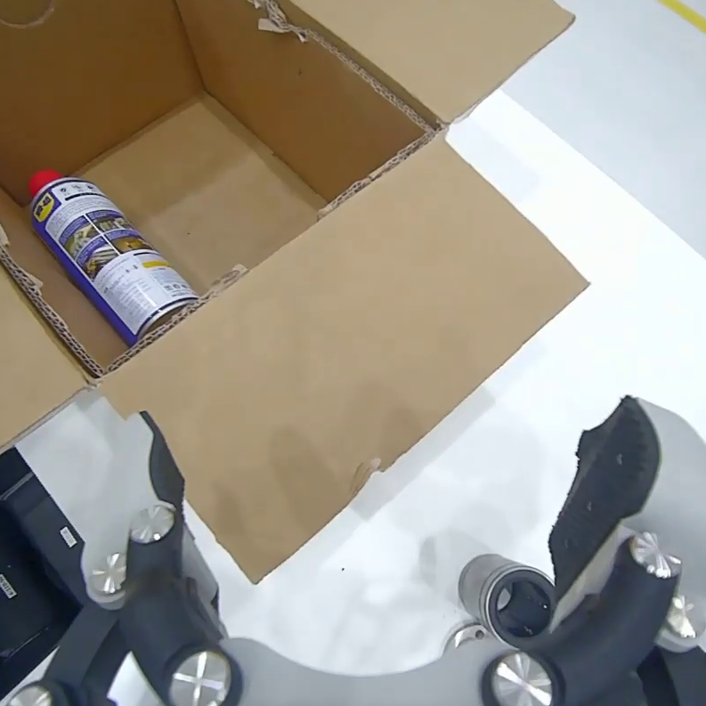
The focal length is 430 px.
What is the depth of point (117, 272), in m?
0.305
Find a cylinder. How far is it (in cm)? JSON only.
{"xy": [504, 594], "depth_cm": 28.7}
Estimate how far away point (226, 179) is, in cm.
40.2
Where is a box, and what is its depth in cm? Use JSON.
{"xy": [263, 101], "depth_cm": 35.8}
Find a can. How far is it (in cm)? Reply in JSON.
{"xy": [128, 280], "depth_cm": 30.4}
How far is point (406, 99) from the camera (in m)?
0.248
